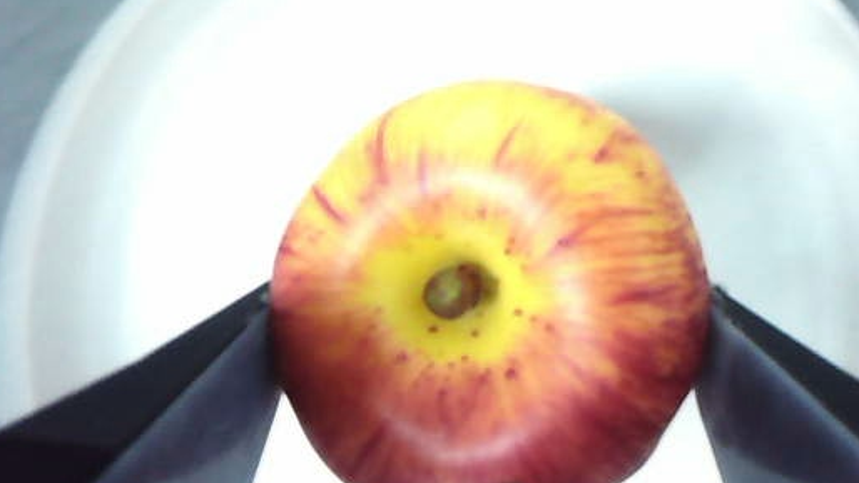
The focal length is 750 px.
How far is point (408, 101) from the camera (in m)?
0.120
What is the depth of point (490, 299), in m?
0.107
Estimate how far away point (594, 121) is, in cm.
11.4
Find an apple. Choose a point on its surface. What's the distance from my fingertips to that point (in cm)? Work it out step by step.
Where the fingertips would meet: pixel (500, 297), depth ≈ 13.4 cm
Apple: pixel (493, 291), depth ≈ 10.8 cm
Forward = object depth − fingertip depth = 10.8 − 13.4 = -2.6 cm
Right of the fingertips ≈ -0.1 cm
Down from the fingertips ≈ -0.6 cm
Distance = √(forward² + right² + down²) = √((-2.6)² + (-0.1)² + (-0.6)²) = 2.7 cm
